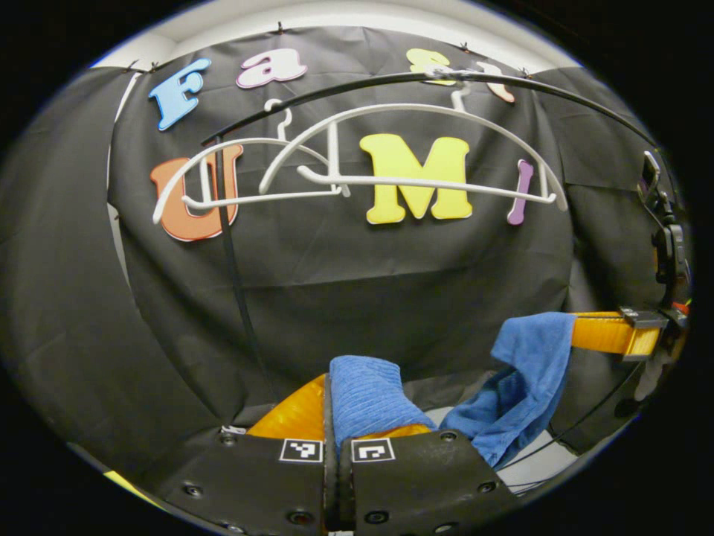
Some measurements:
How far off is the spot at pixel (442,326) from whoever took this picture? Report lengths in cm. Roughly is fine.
It's 80 cm away.
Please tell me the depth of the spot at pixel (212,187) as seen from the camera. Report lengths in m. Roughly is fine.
It's about 0.52 m away.
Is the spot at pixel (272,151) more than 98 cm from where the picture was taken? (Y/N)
N
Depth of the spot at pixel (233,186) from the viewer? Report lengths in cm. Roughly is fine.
Approximately 53 cm.
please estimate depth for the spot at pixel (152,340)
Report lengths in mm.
About 541 mm.
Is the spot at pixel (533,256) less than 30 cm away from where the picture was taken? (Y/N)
N
